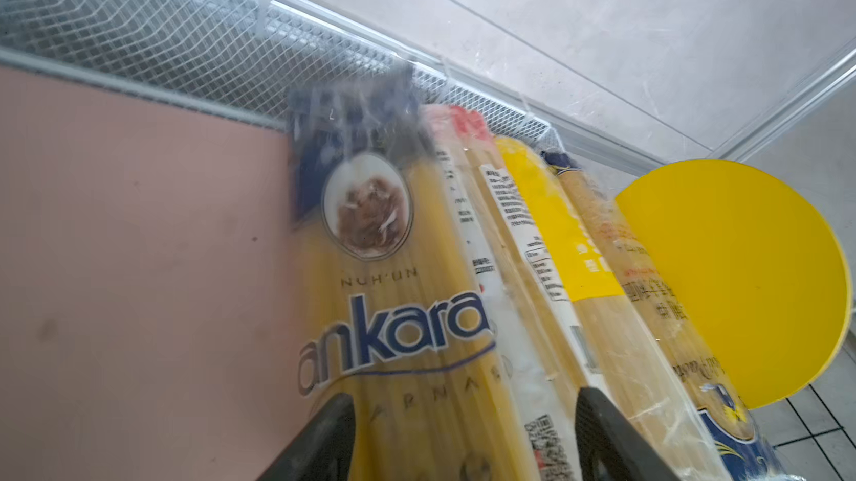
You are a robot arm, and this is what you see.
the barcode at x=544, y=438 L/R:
Right.
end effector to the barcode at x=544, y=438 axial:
1.6cm.
